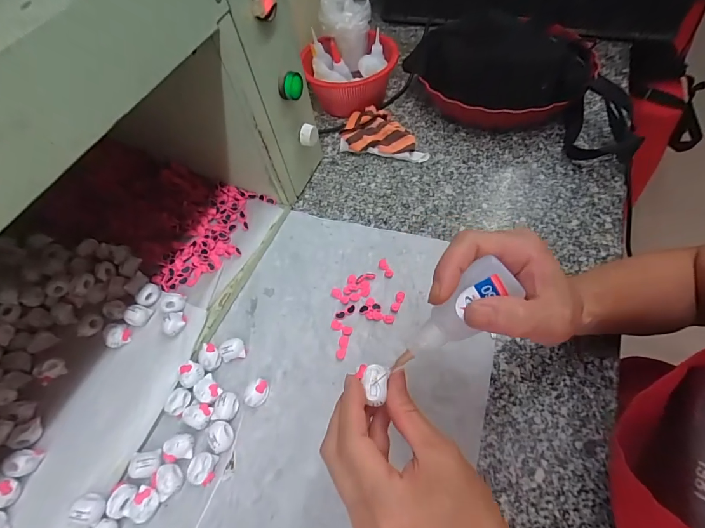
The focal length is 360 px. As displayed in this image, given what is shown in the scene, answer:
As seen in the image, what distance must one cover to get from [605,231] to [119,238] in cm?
59.7

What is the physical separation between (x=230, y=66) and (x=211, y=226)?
198mm

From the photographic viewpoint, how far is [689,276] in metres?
0.319

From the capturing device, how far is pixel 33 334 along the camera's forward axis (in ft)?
1.274

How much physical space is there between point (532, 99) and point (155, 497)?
2.049 feet

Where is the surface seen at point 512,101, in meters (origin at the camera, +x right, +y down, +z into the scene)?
(0.221, -0.225, 0.492)

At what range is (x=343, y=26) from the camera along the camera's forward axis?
51.6cm

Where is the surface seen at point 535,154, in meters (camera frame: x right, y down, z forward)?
(0.252, -0.151, 0.492)

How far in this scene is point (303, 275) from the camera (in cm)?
42.2

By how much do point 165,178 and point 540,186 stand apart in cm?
49.8

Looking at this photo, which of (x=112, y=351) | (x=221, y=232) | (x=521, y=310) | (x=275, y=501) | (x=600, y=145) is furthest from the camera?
(x=600, y=145)

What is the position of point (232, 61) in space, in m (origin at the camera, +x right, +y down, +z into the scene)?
(-0.106, -0.178, 0.315)

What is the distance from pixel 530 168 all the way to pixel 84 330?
0.571 metres

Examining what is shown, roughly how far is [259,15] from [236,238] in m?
0.232

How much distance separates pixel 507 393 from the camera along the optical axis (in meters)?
0.334

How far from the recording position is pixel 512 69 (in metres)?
0.479

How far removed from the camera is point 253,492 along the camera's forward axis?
0.314 meters

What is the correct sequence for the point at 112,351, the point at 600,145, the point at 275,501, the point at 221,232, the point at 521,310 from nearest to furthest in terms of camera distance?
the point at 521,310
the point at 275,501
the point at 112,351
the point at 221,232
the point at 600,145

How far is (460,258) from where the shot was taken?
20.4 cm

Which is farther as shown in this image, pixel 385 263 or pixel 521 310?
pixel 385 263

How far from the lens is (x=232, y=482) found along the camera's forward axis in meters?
0.319

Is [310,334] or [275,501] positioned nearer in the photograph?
[275,501]
